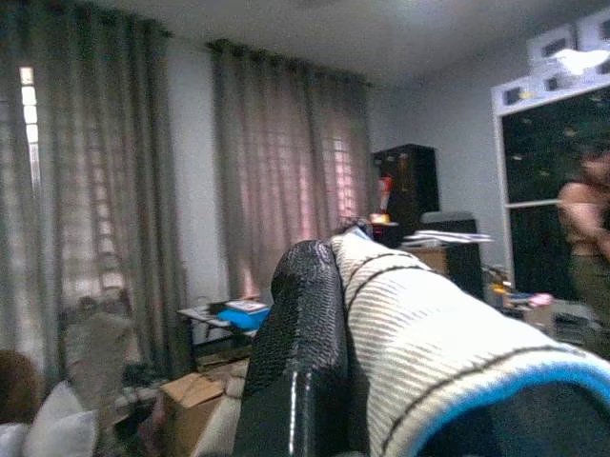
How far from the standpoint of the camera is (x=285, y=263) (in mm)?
88

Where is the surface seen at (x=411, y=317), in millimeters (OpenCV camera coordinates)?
(16, 13, 62)

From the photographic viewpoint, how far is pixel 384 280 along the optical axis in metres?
0.070

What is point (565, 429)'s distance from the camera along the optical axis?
0.188 feet

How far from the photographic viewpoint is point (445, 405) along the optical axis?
0.190 ft

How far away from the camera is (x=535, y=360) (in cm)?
5.9

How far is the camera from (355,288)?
0.073 m

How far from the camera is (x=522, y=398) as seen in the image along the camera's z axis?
0.058 meters

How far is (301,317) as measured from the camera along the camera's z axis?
0.219 ft

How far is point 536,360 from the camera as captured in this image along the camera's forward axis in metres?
0.059
